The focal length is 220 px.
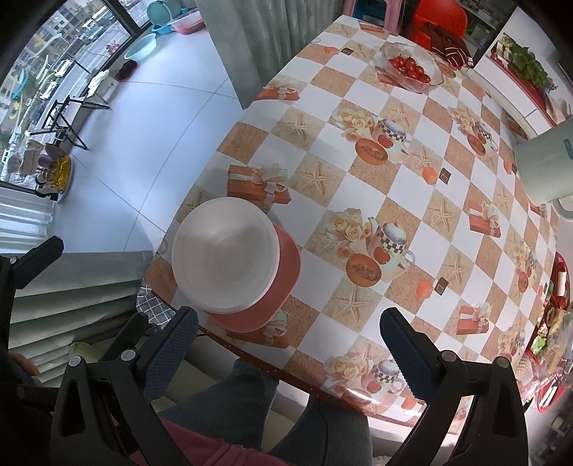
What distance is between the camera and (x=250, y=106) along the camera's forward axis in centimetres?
30.4

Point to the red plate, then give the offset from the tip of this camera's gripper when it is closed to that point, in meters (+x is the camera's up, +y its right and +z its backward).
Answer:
(282,283), offset (-0.006, -0.002, -0.109)

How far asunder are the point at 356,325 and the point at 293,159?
0.243 metres

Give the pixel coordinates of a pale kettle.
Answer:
(548, 165)

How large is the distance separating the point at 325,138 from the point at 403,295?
0.806 ft

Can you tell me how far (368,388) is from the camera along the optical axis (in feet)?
0.839

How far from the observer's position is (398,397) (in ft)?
0.800

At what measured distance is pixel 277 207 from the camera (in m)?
0.289

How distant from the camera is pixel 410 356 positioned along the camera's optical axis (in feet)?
0.235

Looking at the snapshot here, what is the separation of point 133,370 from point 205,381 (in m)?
0.949

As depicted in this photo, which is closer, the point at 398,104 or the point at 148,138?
the point at 398,104

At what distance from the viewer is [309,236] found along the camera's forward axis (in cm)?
28.1

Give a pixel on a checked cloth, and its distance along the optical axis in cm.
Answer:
(411, 200), 26.5 cm

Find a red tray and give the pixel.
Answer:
[562, 277]

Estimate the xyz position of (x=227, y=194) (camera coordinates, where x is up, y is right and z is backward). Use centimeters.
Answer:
(7.1, -7.9, -29.9)

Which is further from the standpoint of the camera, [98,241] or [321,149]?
[98,241]

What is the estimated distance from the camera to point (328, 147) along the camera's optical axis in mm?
285

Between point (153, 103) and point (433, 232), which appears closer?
point (433, 232)

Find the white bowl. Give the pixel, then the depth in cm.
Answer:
(225, 253), 25.4 cm

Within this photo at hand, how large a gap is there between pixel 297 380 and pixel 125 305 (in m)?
0.884

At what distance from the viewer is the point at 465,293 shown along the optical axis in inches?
9.55

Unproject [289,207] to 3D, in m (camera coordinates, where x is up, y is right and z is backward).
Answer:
(0.049, 0.009, -0.287)
